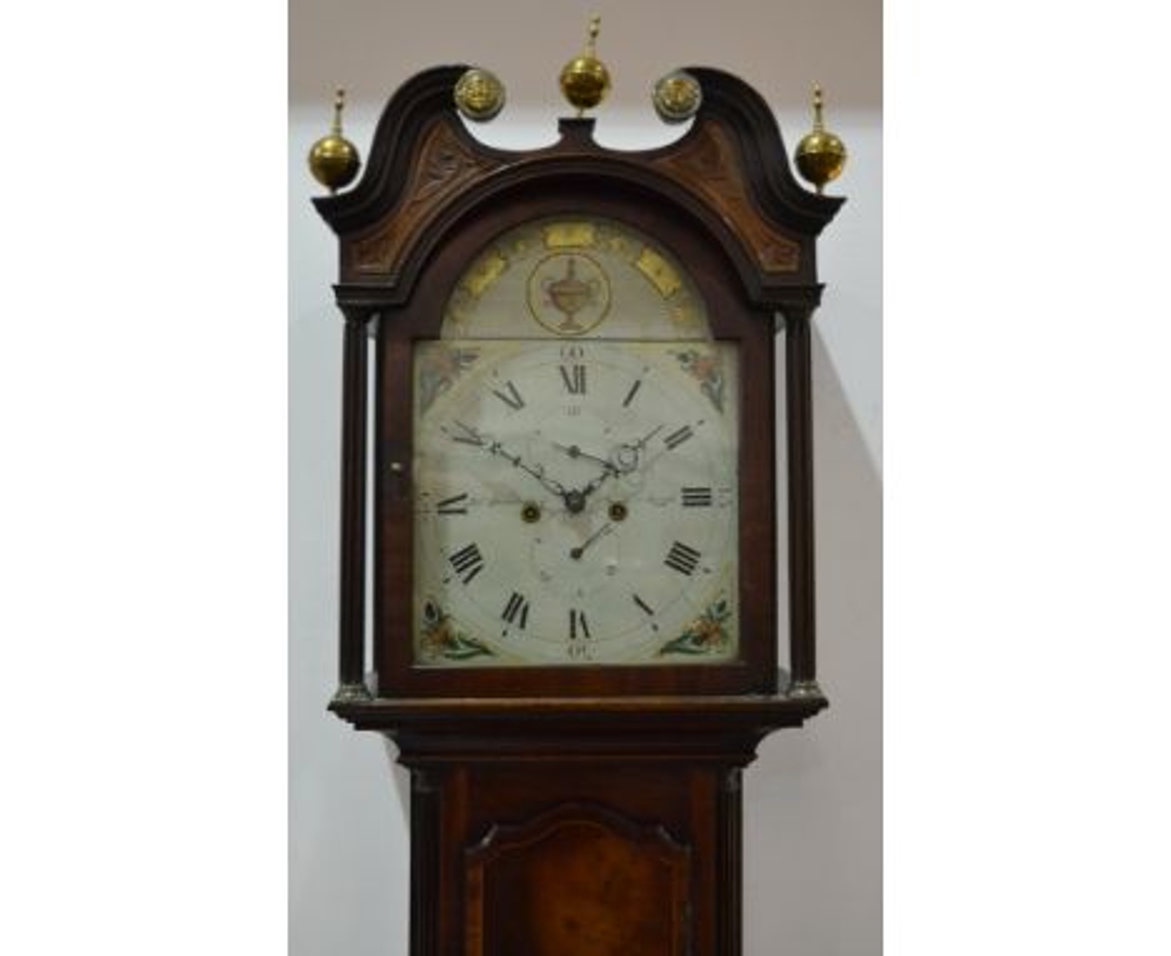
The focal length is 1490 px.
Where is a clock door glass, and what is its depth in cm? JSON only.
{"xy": [574, 459], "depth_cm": 157.2}
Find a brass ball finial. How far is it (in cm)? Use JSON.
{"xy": [819, 151], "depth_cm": 155.4}
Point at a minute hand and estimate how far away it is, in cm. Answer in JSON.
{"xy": [511, 459], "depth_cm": 156.7}
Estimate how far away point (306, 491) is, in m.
1.80
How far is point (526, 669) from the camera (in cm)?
155.0
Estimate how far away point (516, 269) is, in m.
1.57
